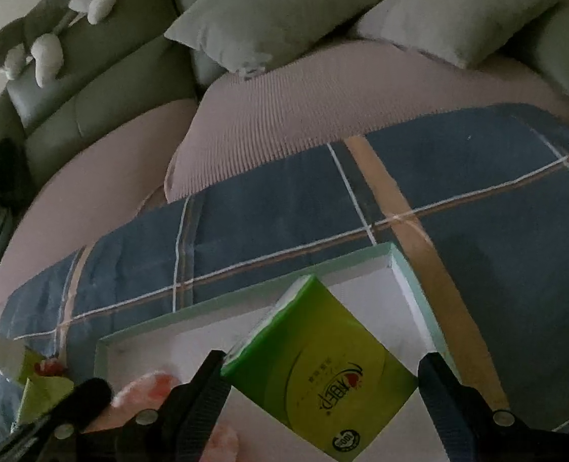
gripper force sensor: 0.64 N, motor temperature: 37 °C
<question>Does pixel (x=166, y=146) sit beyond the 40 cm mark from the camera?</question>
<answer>yep</answer>
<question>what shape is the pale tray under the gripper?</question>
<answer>it looks rectangular with straight raised edges.</answer>
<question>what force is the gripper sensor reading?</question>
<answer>0.64 N</answer>
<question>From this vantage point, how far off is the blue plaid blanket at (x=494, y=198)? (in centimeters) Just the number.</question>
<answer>24.2</answer>
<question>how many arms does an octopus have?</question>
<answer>eight arms</answer>
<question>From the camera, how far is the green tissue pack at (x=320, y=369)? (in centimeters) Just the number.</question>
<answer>9.6</answer>
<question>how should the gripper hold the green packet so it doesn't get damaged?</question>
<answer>gently, without squeezing hard</answer>
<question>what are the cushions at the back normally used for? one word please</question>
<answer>comfort</answer>
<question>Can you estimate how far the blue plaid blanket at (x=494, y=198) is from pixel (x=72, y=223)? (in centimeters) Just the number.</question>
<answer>69.9</answer>
